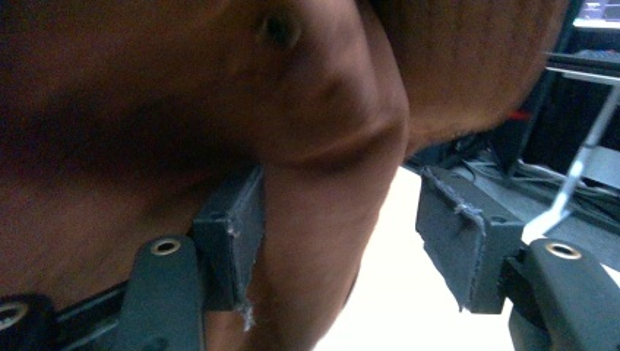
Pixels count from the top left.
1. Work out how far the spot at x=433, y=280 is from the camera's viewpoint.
41.5cm
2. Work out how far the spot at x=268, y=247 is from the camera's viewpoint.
12.0cm
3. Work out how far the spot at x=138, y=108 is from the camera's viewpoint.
10.3cm
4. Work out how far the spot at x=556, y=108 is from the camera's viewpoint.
176.6cm
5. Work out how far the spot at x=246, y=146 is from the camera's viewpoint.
10.0cm
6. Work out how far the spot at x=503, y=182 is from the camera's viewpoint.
178.9cm
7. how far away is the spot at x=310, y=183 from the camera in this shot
11.3cm
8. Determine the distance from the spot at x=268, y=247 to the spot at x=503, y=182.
201.0cm
